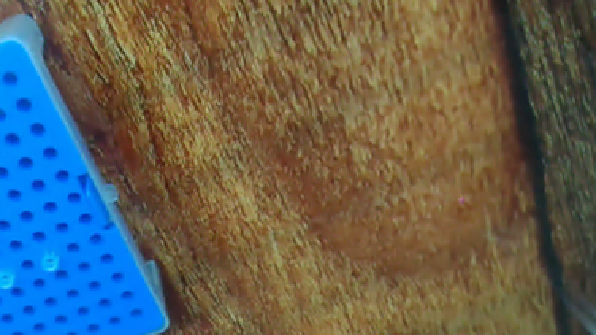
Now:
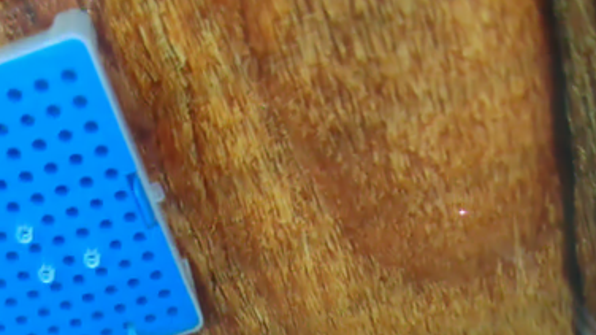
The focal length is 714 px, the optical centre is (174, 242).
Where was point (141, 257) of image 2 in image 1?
[101, 259]
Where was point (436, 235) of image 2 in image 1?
[405, 228]
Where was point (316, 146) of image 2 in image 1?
[275, 143]
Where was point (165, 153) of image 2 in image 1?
[124, 155]
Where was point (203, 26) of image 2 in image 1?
[150, 26]
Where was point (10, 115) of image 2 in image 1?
out of view
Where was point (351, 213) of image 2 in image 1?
[316, 208]
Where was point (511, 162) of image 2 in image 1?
[475, 151]
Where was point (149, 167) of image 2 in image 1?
[107, 169]
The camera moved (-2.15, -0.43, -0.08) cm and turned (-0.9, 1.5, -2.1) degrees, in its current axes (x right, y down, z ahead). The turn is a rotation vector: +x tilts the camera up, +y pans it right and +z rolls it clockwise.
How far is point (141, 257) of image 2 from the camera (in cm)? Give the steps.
Same point in image 1: (101, 259)
Lens distortion: small
Corrected for the turn = (101, 259) rotated by (0.9, -1.5, 2.1) degrees = (82, 245)
Parallax in x = 82 − 141 = -59 px
Pixels from centre = 82 − 174 = -92 px
Depth = (focal length × move right − pixels from centre × move ahead) / parallax = (714 × (-2.15) − (-92) × (-0.08)) / (-59) = (-1535.1 − 7.36) / (-59) = -1542.46 / (-59) = 26.1 cm
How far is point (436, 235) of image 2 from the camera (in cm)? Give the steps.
Same point in image 1: (405, 228)
Lens distortion: small
Corrected for the turn = (405, 228) rotated by (0.9, -1.5, 2.1) degrees = (385, 225)
Parallax in x = 385 − 436 = -51 px
Pixels from centre = 385 − 174 = 211 px
Depth = (focal length × move right − pixels from centre × move ahead) / parallax = (714 × (-2.15) − 211 × (-0.08)) / (-51) = (-1535.1 − (-16.88)) / (-51) = -1518.22 / (-51) = 29.8 cm
